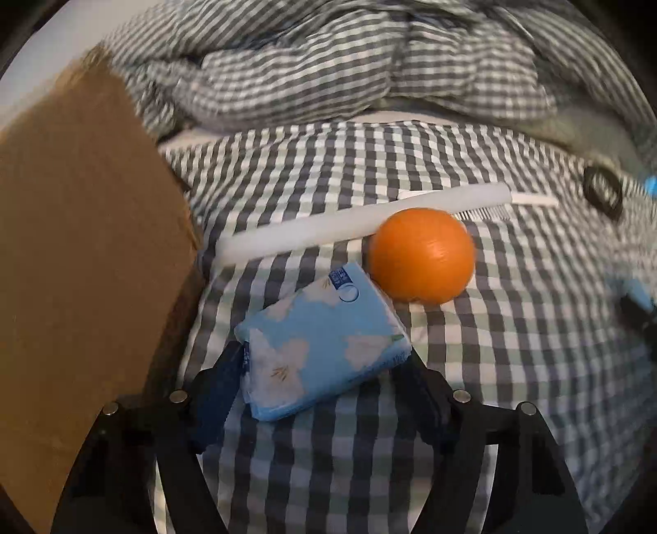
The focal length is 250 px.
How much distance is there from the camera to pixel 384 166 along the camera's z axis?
19.6cm

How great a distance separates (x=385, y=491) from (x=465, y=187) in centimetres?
19.9

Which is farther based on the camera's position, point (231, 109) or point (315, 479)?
point (231, 109)

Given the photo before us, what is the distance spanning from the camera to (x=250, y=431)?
0.097 metres

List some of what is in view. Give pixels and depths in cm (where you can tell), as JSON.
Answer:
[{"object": "white comb", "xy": [329, 230], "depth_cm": 15.6}, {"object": "cardboard box", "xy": [82, 247]}, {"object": "orange", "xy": [421, 255], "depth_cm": 10.0}, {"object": "light blue tissue pack", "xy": [325, 341], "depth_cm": 9.9}]

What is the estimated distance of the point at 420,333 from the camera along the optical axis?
0.379 feet

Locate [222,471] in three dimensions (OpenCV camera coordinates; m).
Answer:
(-0.046, 0.089, 0.087)

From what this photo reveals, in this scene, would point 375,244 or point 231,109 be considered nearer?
point 375,244

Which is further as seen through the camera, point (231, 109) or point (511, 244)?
point (231, 109)

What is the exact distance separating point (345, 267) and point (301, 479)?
9.8 centimetres

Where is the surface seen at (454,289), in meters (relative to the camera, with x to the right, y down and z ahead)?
(0.060, 0.004, 0.102)

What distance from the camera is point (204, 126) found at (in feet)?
1.083

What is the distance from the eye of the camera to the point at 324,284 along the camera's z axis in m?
0.112

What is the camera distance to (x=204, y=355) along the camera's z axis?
0.118 metres

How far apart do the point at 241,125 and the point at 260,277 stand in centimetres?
25.1

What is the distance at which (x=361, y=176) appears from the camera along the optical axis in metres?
0.191

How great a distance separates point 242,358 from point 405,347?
0.221 ft

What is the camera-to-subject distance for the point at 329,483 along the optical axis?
81 mm
